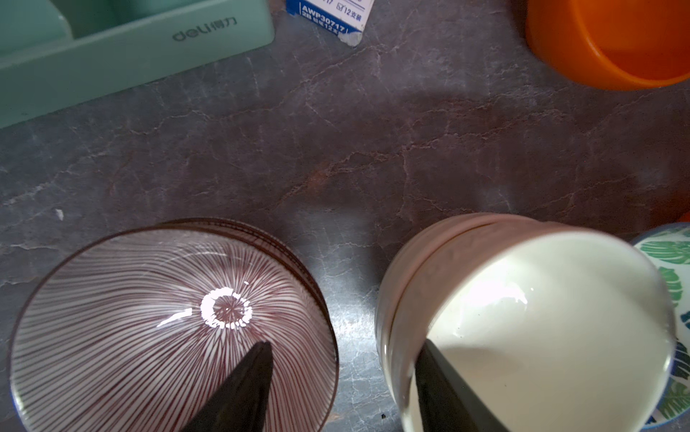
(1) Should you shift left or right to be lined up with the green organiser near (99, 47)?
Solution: Horizontally, the green organiser near (99, 47) is offset from the gripper to the left.
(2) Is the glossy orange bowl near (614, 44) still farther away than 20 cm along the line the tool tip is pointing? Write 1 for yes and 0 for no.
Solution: 0
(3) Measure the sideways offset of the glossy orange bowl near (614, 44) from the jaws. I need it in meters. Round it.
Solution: The lateral offset of the glossy orange bowl near (614, 44) from the gripper fingertips is 0.18 m to the right.
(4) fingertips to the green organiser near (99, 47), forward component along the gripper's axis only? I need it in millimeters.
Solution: Only counting the approach direction, the green organiser near (99, 47) is forward of the fingertip plane by 64 mm.
